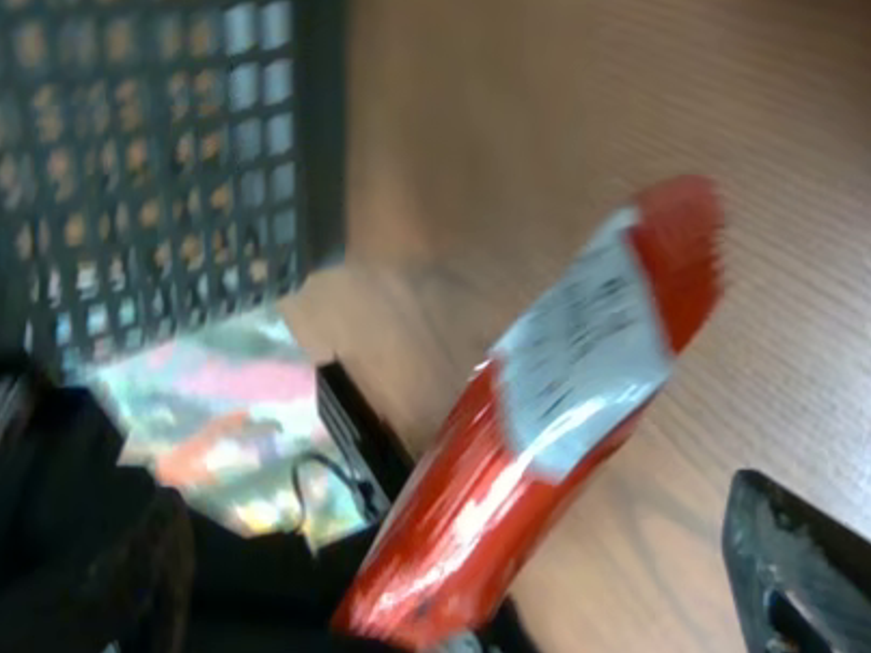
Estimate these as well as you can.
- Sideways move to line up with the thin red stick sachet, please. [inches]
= right 0.6
